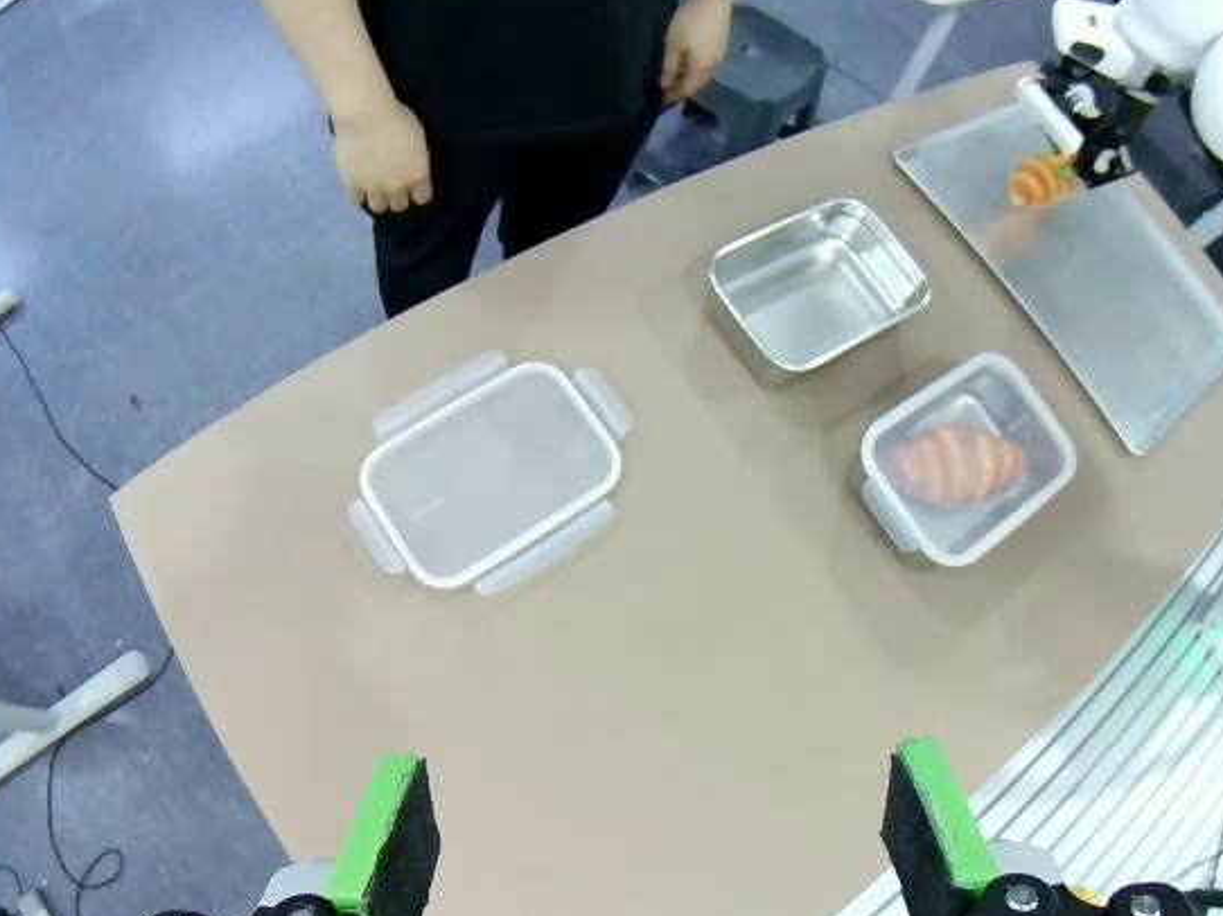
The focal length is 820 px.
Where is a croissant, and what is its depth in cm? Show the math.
Location: (955, 463)
Edge pixels: (947, 427), (973, 504)
Size in pixels = sqrt((973 - 947)^2 + (504 - 427)^2) = 81 px
Physical size ≈ 6.9 cm
Distance from the camera = focal length * physical size / size in pixels = 820 * 6.9 / 81 = 69.9 cm
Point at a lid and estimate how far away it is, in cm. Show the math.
Location: (493, 472)
Edge pixels: (389, 537), (592, 410)
Size in pixels = sqrt((592 - 389)^2 + (537 - 410)^2) = 239 px
Physical size ≈ 18.8 cm
Distance from the camera = focal length * physical size / size in pixels = 820 * 18.8 / 239 = 64.5 cm
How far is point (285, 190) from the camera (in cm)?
165.7
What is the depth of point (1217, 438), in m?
0.773
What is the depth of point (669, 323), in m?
0.687
